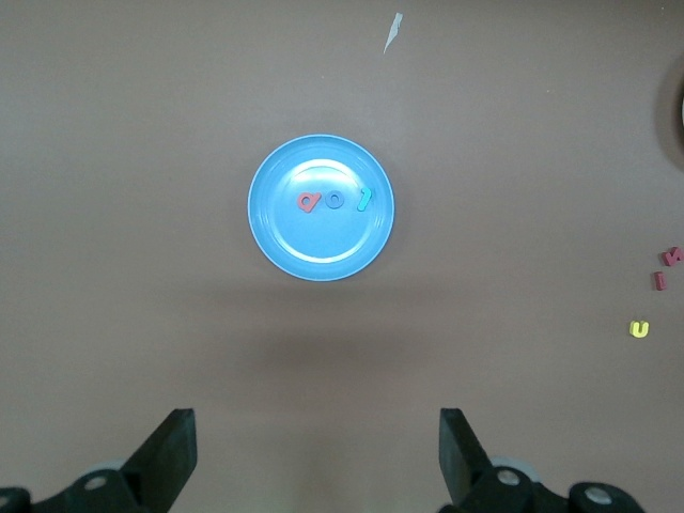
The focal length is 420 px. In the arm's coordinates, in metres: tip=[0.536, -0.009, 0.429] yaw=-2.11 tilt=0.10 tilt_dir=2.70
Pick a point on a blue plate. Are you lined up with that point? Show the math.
Blue plate: at (322, 198)
Going straight down, the gripper lands at: (334, 247)
Offset right in the picture ≈ -0.015 m
Offset up in the picture ≈ 0.070 m
Picture right, in the arm's axes = (cos(yaw), sin(yaw)) = (cos(-2.11), sin(-2.11)) = (-0.513, -0.858)
Picture up, in the arm's axes = (-sin(yaw), cos(yaw)) = (0.858, -0.513)
Move = offset right * picture right + offset up * picture up = -0.015 * (-0.513, -0.858) + 0.070 * (0.858, -0.513) = (0.068, -0.023) m
Goal = tip + move = (0.536, -0.009) + (0.068, -0.023) = (0.604, -0.032) m
Length of the move = sqrt(0.068^2 + (-0.023)^2) = 0.072 m
Lined up (within 0.02 m)? 0.072 >= 0.02, so no
